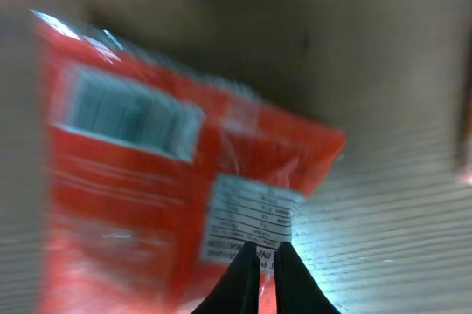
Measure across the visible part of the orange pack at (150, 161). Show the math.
Real size ≈ 12.5 cm
Edges: (48, 163), (334, 159)
Size in the image = √((334 - 48)² + (163 - 159)²) = 286 px
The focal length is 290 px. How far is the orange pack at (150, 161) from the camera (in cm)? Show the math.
Distance = focal length · real size / size in the image = 290 · 12.5 / 286 = 12.7 cm
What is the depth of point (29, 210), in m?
0.124
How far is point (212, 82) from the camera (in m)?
0.119
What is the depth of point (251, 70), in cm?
12.0
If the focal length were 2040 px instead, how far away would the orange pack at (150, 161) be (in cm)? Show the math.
Distance = focal length · real size / size in the image = 2040 · 12.5 / 286 = 89.2 cm
